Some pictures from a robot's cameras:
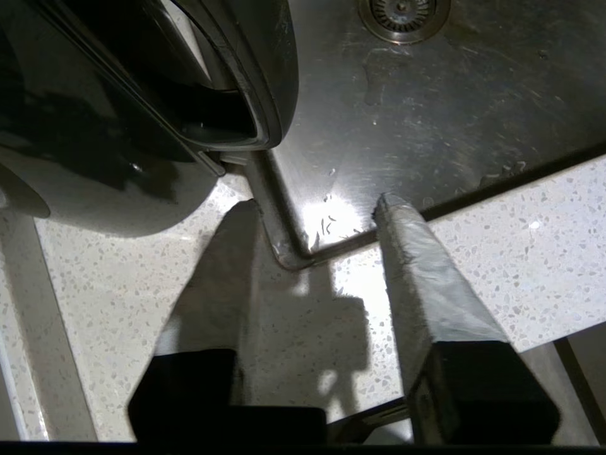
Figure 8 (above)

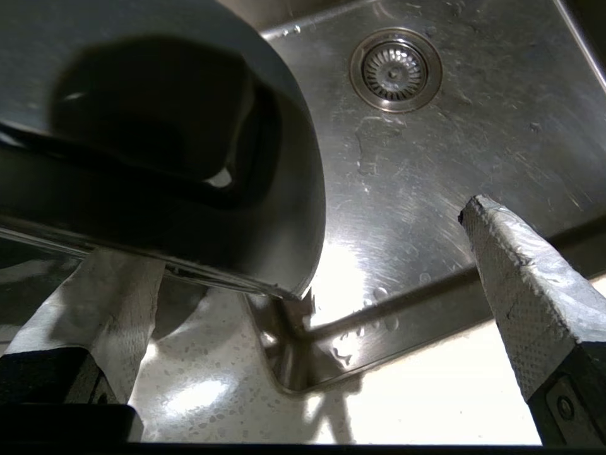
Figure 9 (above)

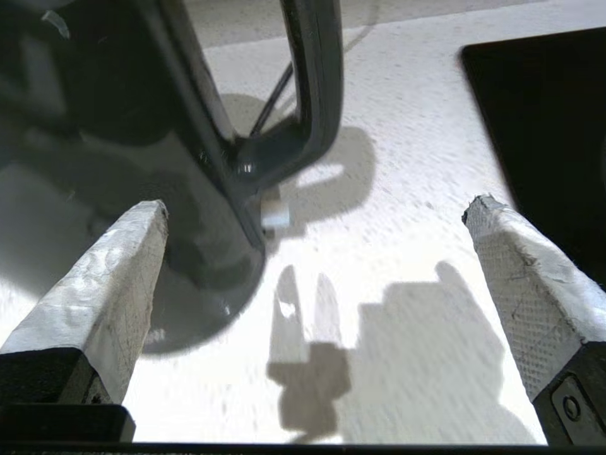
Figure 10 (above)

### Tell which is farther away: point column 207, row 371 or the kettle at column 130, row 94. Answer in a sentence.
It's point column 207, row 371.

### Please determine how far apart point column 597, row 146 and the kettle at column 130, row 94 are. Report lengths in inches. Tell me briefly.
Straight line: 12.8 inches.

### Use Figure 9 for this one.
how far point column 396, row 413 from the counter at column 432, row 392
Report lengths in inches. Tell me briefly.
1.0 inches or so.

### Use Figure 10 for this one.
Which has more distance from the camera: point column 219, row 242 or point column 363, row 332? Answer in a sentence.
Point column 363, row 332 is further.

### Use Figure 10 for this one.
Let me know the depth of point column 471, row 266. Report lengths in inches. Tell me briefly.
Estimated at 10.7 inches.

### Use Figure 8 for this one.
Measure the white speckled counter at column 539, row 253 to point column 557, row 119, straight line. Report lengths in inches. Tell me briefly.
Looks like 13.1 inches.

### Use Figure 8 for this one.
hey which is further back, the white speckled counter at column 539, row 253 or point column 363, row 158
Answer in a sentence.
That would be point column 363, row 158.

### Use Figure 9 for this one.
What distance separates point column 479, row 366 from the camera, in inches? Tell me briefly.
Around 9.8 inches.

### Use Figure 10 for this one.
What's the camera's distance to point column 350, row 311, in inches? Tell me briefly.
Close to 10.4 inches.

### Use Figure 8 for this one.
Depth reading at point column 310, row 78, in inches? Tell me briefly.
Maybe 21.3 inches.

